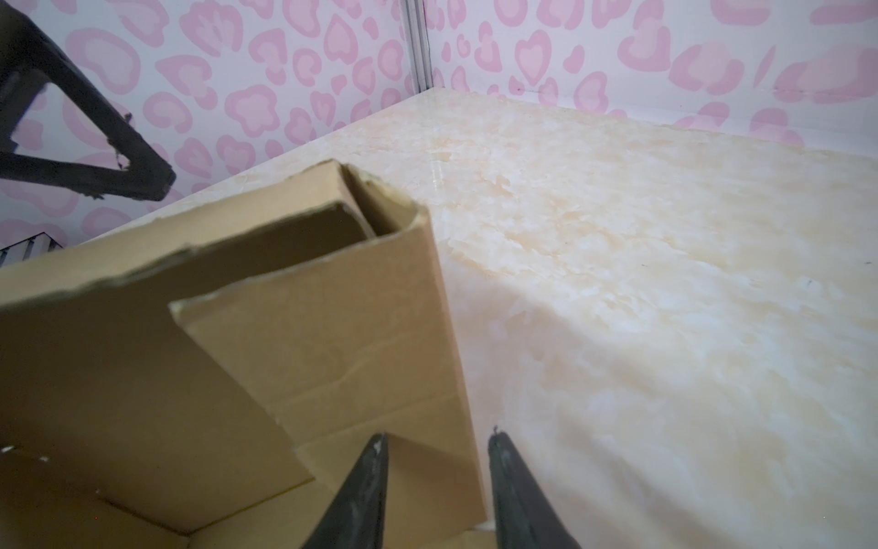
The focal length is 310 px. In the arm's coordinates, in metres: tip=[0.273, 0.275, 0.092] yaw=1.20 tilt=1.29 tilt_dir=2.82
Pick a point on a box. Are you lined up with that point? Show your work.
Box: pixel (206, 433)
Going straight down, the gripper lands at: (437, 450)
Error right in the picture: about -0.102 m
Error up in the picture: about 0.016 m
Picture right, in the arm's axes = (cos(yaw), sin(yaw)) = (cos(1.20), sin(1.20)) = (0.362, 0.932)
Picture up, in the arm's axes = (-sin(yaw), cos(yaw)) = (-0.932, 0.362)
Move = error right * picture right + error up * picture up = -0.102 * (0.362, 0.932) + 0.016 * (-0.932, 0.362) = (-0.052, -0.089) m
Target = tip + move = (0.273, 0.275) + (-0.052, -0.089) = (0.221, 0.186) m
Length of the move = sqrt((-0.052)^2 + (-0.089)^2) = 0.103 m
Lined up (within 0.02 m)? 0.103 >= 0.02, so no
